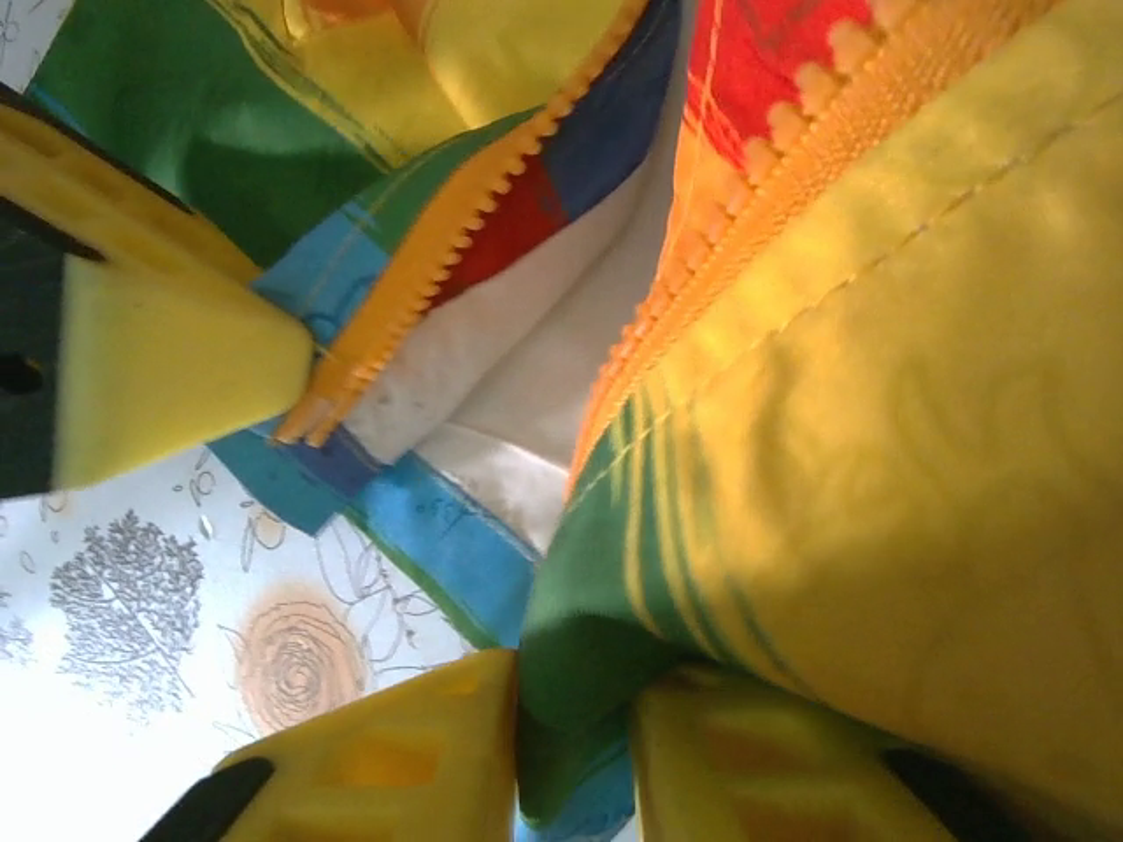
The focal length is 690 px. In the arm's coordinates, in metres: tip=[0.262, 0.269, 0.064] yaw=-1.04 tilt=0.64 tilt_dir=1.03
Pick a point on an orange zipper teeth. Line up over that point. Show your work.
Orange zipper teeth: pixel (427, 255)
Where the gripper would land: (575, 681)
Error right in the image ≈ -0.025 m
Error up in the image ≈ 0.064 m
Image right, in the arm's axes = (cos(yaw), sin(yaw)) = (cos(-1.04), sin(-1.04)) = (0.506, -0.862)
Image up, in the arm's axes = (-sin(yaw), cos(yaw)) = (0.862, 0.506)
Move = error right · image right + error up · image up = -0.025 · (0.506, -0.862) + 0.064 · (0.862, 0.506) = (0.043, 0.054) m
Goal = tip + move = (0.262, 0.269) + (0.043, 0.054) = (0.305, 0.323) m
Distance to move = √(0.043² + 0.054²) = 0.069 m
Lined up to begin with (within 0.02 m)? 0.069 ≥ 0.02, so no
